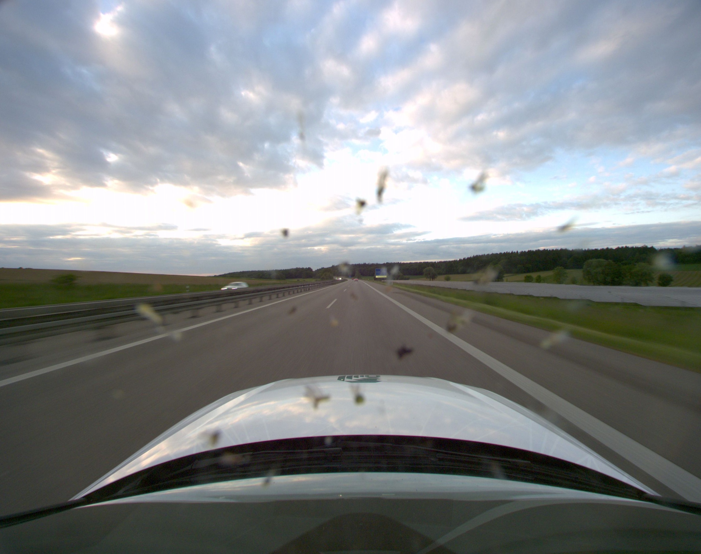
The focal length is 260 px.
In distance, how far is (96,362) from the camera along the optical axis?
499 centimetres

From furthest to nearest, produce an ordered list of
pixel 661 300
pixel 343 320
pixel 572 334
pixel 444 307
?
pixel 661 300 → pixel 444 307 → pixel 343 320 → pixel 572 334

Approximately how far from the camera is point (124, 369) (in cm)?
454

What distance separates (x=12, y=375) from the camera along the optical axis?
170 inches

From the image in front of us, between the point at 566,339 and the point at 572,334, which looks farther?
the point at 572,334

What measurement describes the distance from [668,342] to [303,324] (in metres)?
9.48

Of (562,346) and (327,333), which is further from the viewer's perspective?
(327,333)

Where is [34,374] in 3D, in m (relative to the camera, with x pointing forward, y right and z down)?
(4.36, -5.33, 1.62)

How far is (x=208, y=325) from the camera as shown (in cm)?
884

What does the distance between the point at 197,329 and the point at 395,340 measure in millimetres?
6196

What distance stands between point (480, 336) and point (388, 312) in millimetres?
4980

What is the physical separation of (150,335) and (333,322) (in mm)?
5312

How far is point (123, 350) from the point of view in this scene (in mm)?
5740

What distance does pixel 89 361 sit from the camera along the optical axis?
5000 mm

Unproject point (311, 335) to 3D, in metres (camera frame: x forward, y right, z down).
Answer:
(6.97, -1.17, 1.58)

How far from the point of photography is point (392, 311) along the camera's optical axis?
11544mm

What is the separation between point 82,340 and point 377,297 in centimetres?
1545

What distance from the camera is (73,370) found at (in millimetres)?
4492

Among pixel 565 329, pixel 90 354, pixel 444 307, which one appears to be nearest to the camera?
pixel 90 354

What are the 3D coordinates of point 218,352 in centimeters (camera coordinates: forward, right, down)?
(552, -288, 159)

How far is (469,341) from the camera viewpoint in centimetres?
604

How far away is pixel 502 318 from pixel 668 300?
211 feet

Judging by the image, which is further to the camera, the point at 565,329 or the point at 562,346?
the point at 565,329
